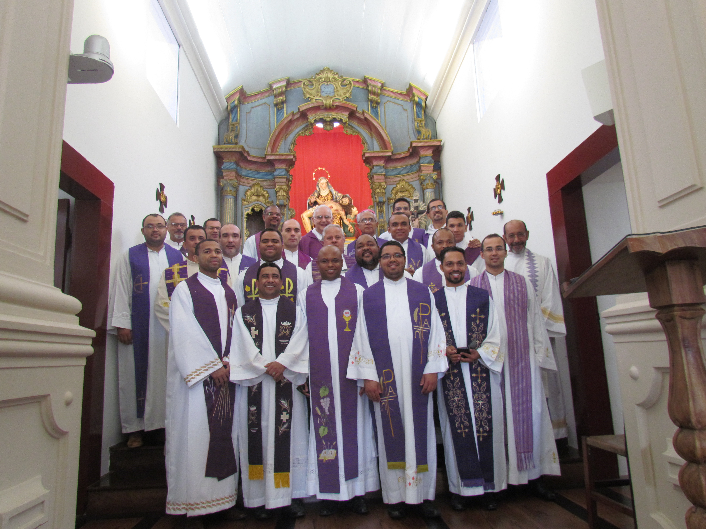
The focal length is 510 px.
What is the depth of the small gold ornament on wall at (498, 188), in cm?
613.7
